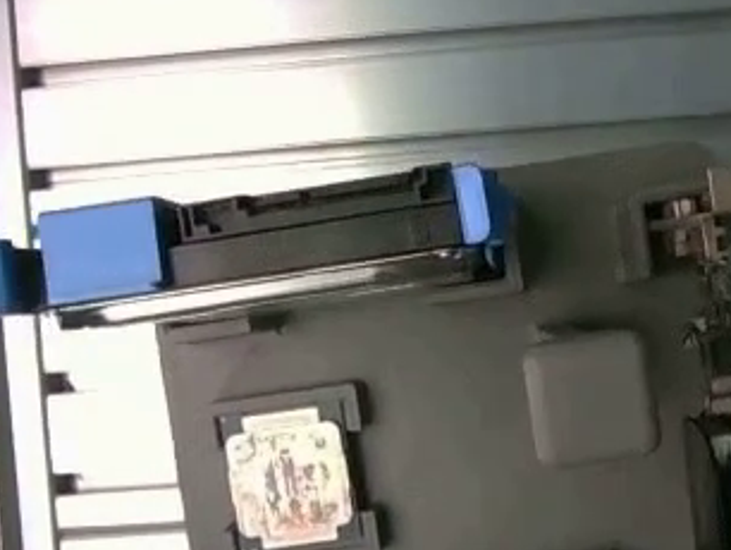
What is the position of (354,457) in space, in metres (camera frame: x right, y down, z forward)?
(-0.003, 0.069, 0.355)

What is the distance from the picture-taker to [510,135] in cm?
35.8

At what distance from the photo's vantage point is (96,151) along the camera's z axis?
38.2cm

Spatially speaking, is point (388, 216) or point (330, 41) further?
point (330, 41)

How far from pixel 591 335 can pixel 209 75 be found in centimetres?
21.5

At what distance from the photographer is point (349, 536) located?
34.3cm

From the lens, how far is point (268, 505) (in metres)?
0.35

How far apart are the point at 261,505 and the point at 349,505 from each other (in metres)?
0.03

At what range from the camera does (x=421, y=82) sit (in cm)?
36.3

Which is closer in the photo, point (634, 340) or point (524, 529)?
point (634, 340)

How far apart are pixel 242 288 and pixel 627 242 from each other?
172mm

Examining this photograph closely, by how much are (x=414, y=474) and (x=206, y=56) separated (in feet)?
0.59

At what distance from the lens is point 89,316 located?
0.736ft

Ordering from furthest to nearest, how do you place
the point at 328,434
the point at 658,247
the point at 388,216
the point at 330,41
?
the point at 330,41
the point at 328,434
the point at 658,247
the point at 388,216

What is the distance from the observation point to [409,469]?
1.153 feet

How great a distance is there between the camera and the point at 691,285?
0.34 meters

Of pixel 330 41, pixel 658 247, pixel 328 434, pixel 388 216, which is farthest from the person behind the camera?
pixel 330 41

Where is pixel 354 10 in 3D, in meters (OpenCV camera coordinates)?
(-0.003, -0.101, 0.368)

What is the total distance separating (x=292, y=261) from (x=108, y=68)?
0.21 metres

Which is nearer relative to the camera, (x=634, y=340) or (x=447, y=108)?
(x=634, y=340)

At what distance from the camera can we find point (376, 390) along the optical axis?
354 mm

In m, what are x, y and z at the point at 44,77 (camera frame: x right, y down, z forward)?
(-0.124, -0.077, 0.388)
